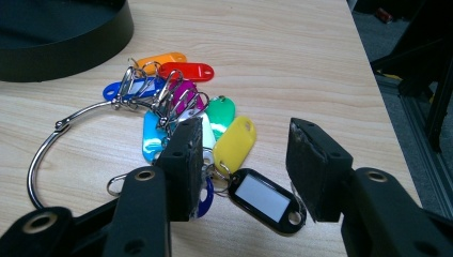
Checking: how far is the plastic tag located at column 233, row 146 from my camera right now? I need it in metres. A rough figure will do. Roughly 0.15 metres from the viewpoint.
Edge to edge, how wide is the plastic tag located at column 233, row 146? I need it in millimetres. Just about 20 millimetres.
